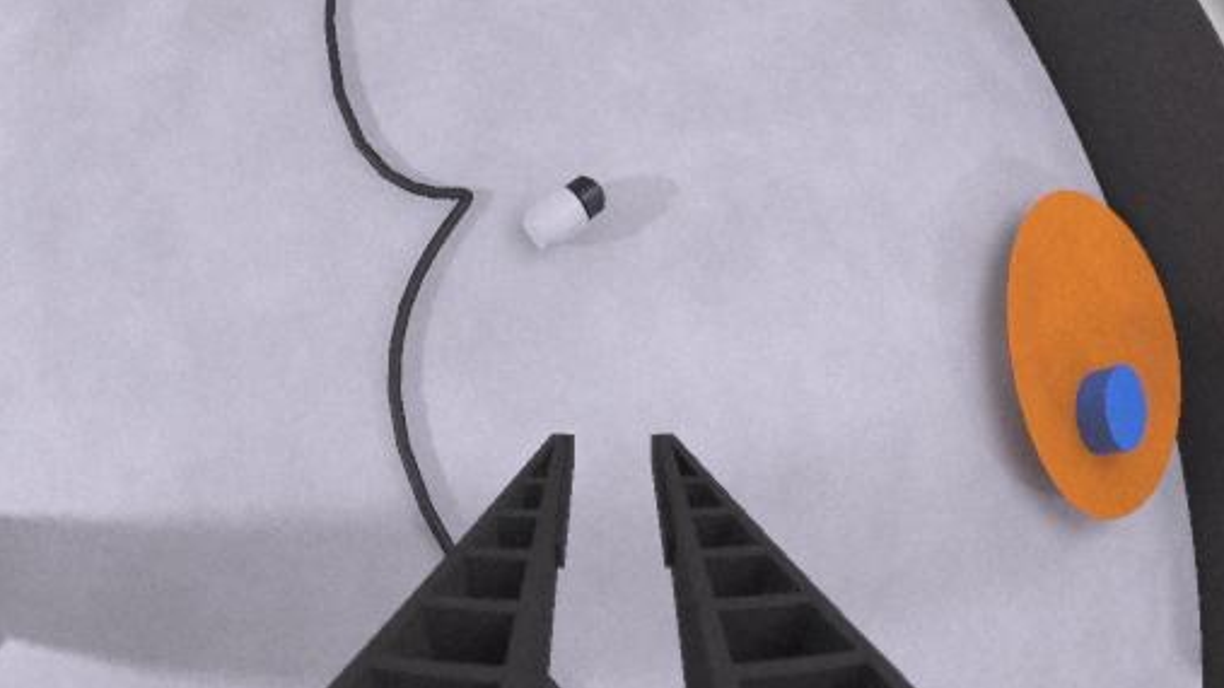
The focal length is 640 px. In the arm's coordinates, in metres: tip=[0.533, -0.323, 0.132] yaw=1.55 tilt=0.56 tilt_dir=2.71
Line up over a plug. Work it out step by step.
Plug: at (563, 211)
Where the gripper would land: (535, 454)
Gap right in the image ≈ 0.006 m
Gap up in the image ≈ 0.096 m
Image right, in the arm's axes = (cos(yaw), sin(yaw)) = (cos(1.55), sin(1.55)) = (0.021, 1.000)
Image up, in the arm's axes = (-sin(yaw), cos(yaw)) = (-1.000, 0.021)
Move = gap right × image right + gap up × image up = 0.006 × (0.021, 1.000) + 0.096 × (-1.000, 0.021) = (-0.096, 0.008) m
New position = tip + move = (0.533, -0.323) + (-0.096, 0.008) = (0.437, -0.315) m
Length of the move = √((-0.096)² + 0.008²) = 0.096 m
Lined up before moving (within 0.02 m)? 0.096 ≥ 0.02, so no
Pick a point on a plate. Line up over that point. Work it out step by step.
Plate: at (1087, 327)
Where the gripper would land: (535, 454)
Gap right in the image ≈ 0.361 m
Gap up in the image ≈ 0.064 m
Image right, in the arm's axes = (cos(yaw), sin(yaw)) = (cos(1.55), sin(1.55)) = (0.021, 1.000)
Image up, in the arm's axes = (-sin(yaw), cos(yaw)) = (-1.000, 0.021)
Move = gap right × image right + gap up × image up = 0.361 × (0.021, 1.000) + 0.064 × (-1.000, 0.021) = (-0.056, 0.362) m
New position = tip + move = (0.533, -0.323) + (-0.056, 0.362) = (0.477, 0.039) m
Length of the move = √((-0.056)² + 0.362²) = 0.366 m
Lined up before moving (within 0.02 m)? 0.366 ≥ 0.02, so no
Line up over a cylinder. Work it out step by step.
Cylinder: at (1111, 411)
Where the gripper would land: (535, 454)
Gap right in the image ≈ 0.335 m
Gap up in the image ≈ 0.003 m
Image right, in the arm's axes = (cos(yaw), sin(yaw)) = (cos(1.55), sin(1.55)) = (0.021, 1.000)
Image up, in the arm's axes = (-sin(yaw), cos(yaw)) = (-1.000, 0.021)
Move = gap right × image right + gap up × image up = 0.335 × (0.021, 1.000) + 0.003 × (-1.000, 0.021) = (0.004, 0.335) m
New position = tip + move = (0.533, -0.323) + (0.004, 0.335) = (0.537, 0.012) m
Length of the move = √(0.004² + 0.335²) = 0.335 m
Lined up before moving (within 0.02 m)? 0.335 ≥ 0.02, so no
